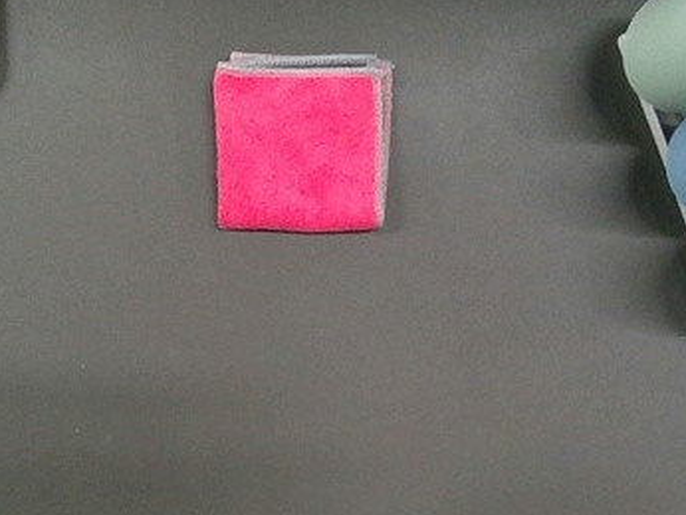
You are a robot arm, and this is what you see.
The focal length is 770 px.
Operator: Depth estimate for point column 173, row 119, please. (Unit: centimetres) Leave out the unit.
Robot: 56.6
Operator: Can you measure point column 270, row 220 to point column 453, row 323, in centimetres? Leave out the unit.
Robot: 15.6
Operator: For this image, determine the depth of point column 102, row 64. (Unit: centimetres) Leave out the unit.
Robot: 56.3
